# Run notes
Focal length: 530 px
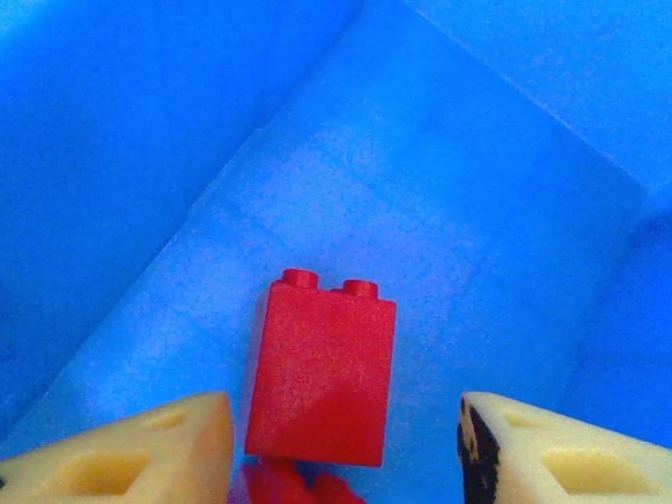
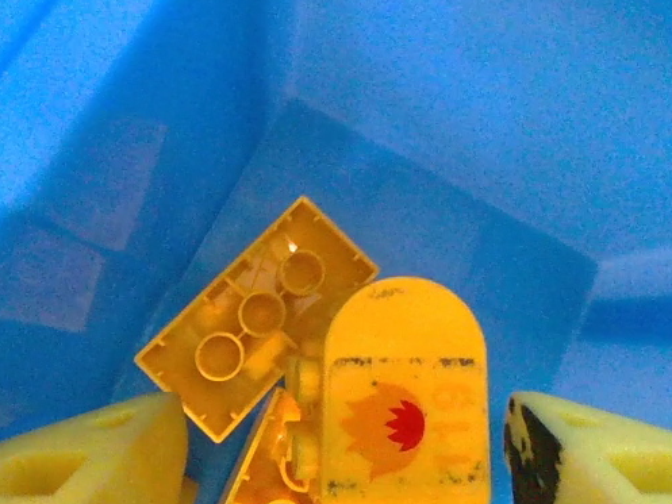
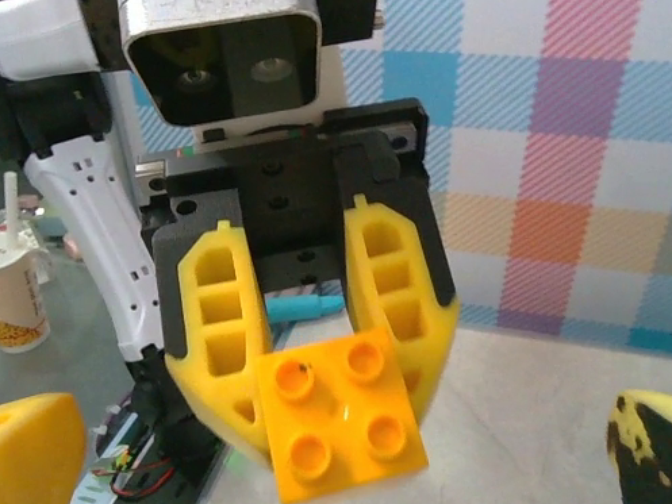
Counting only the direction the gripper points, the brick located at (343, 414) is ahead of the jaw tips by 1.7 centimetres.
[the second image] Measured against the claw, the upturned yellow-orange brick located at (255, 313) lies left.
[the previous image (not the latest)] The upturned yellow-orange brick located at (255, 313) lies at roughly 14.9 centimetres from the camera.
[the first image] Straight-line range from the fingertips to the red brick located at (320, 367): 3.0 centimetres.
